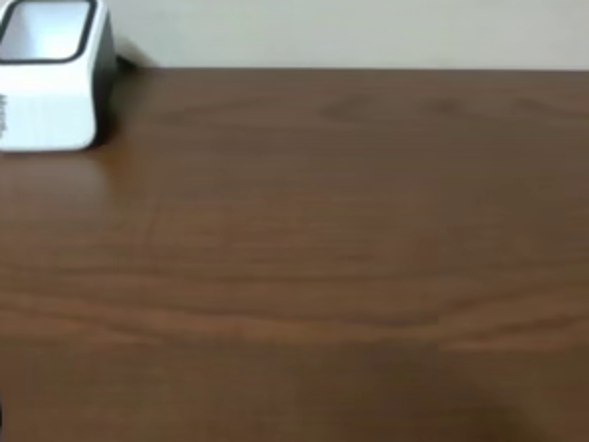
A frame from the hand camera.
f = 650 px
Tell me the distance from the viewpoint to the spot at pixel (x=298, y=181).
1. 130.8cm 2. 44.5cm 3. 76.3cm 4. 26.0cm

2.

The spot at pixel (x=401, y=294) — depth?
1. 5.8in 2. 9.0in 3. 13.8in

3.

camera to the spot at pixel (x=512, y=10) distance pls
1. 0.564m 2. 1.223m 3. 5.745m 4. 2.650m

1.

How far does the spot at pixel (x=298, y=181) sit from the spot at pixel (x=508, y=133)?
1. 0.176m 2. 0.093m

1.

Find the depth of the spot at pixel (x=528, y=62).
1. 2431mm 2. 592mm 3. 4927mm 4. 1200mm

2.

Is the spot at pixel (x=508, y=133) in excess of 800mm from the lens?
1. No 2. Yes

1.

